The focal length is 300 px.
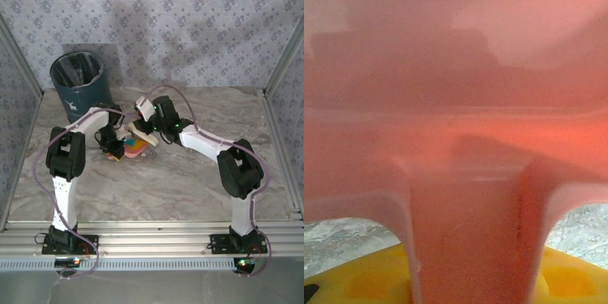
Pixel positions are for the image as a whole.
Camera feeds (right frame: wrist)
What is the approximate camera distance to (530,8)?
7.4 centimetres

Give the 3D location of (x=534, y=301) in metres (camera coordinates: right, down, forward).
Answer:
(0.016, 0.031, 0.063)

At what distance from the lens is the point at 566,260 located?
0.247 feet

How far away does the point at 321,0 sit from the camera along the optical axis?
0.07 m

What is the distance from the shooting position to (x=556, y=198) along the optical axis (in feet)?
0.18

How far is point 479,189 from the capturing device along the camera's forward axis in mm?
63

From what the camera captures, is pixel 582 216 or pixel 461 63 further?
pixel 582 216

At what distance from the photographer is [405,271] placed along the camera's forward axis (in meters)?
0.07

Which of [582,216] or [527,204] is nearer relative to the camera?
[527,204]

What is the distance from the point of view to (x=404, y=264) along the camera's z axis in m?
0.07

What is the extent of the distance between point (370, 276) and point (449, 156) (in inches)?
1.35

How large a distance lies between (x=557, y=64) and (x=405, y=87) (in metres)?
0.04

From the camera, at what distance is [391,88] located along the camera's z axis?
79 millimetres

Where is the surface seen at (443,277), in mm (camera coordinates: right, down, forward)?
(-3, 28, 68)

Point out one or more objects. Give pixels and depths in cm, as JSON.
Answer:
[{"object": "pink dustpan", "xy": [459, 70], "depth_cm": 7.9}]

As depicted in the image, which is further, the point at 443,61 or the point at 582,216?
the point at 582,216

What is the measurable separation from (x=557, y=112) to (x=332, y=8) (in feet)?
0.21

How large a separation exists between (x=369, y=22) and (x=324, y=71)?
0.056ft
